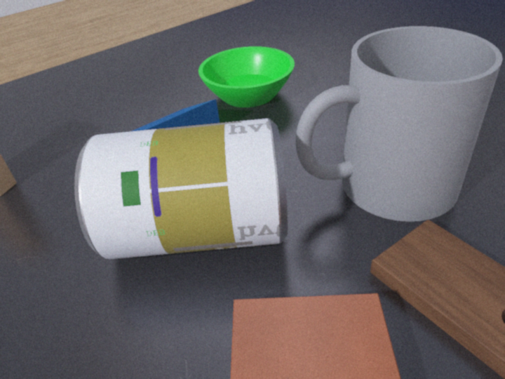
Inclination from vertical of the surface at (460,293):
90 degrees
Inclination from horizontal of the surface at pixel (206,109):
90 degrees
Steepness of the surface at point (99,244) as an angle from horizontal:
86 degrees
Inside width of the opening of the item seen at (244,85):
8.3 cm
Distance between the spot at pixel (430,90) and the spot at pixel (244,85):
23.2 cm
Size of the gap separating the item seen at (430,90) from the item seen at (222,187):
1.1 cm
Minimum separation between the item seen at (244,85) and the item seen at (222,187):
10.1 cm
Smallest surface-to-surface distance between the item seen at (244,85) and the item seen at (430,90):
9.7 cm
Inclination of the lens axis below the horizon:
40 degrees
